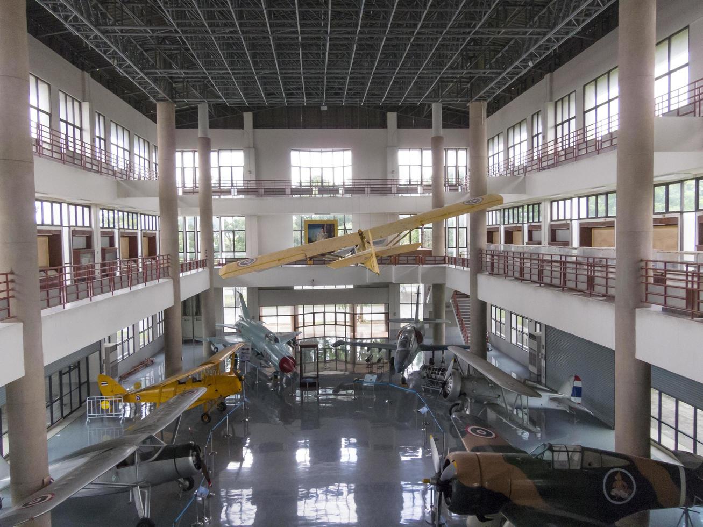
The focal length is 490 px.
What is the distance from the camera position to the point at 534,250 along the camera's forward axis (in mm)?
17984

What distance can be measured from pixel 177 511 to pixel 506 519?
810 centimetres

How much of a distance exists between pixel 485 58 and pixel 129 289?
717 inches

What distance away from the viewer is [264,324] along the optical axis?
3588 cm

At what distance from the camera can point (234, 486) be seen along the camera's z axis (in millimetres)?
13820

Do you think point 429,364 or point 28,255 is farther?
point 429,364

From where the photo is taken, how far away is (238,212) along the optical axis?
28.7m

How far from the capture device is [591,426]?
17953mm

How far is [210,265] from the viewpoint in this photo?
27625 millimetres

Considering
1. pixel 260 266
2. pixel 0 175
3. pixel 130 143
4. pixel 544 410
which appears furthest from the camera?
pixel 130 143

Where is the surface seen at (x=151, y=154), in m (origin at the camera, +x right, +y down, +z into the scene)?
(-13.99, -7.68, 34.47)

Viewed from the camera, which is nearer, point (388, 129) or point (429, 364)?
point (429, 364)

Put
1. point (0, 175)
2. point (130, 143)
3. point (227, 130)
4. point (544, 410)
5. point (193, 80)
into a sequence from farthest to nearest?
point (227, 130)
point (130, 143)
point (193, 80)
point (544, 410)
point (0, 175)

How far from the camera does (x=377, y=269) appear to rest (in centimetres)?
1426

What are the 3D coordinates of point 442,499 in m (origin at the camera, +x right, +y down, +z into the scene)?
(2.14, 5.55, 11.56)

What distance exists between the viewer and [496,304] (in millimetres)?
19641

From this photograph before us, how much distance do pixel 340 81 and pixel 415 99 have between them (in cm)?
462

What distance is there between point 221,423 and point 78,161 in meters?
14.1

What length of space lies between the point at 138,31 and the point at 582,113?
19.1m

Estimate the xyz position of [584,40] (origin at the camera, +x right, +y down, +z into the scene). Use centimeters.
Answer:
(1085, -1041, 2289)

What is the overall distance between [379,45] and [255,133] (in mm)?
18394

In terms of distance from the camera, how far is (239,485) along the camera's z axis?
45.6 feet
